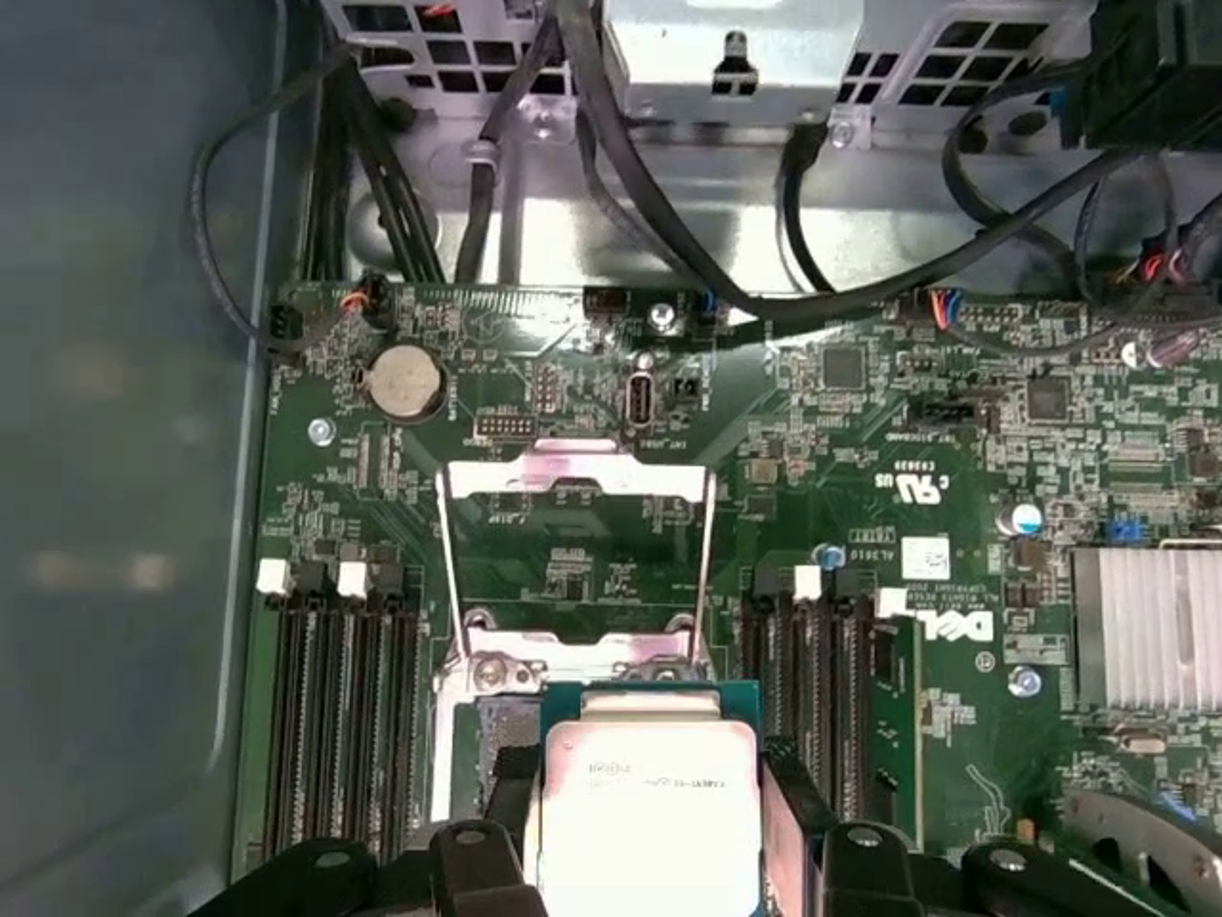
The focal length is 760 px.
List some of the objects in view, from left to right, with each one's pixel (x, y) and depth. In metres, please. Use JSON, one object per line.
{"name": "black RAM slot", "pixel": [277, 837], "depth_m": 0.198}
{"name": "black RAM slot", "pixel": [323, 713], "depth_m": 0.200}
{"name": "black RAM slot", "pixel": [363, 675], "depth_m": 0.202}
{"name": "black cable", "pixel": [365, 123], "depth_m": 0.228}
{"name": "black RAM slot", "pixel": [403, 654], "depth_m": 0.202}
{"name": "black cable", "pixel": [520, 83], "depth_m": 0.218}
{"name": "black RAM slot", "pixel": [753, 633], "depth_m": 0.202}
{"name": "black RAM slot", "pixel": [789, 686], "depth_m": 0.200}
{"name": "black cable", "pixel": [800, 314], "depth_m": 0.207}
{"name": "black cable", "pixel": [804, 144], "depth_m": 0.229}
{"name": "black RAM slot", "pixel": [821, 721], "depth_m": 0.198}
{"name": "black RAM slot", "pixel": [852, 692], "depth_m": 0.200}
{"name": "green motherboard", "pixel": [879, 526], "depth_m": 0.209}
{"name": "black cable", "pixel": [969, 197], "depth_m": 0.207}
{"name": "silver heat sink", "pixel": [1150, 621], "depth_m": 0.193}

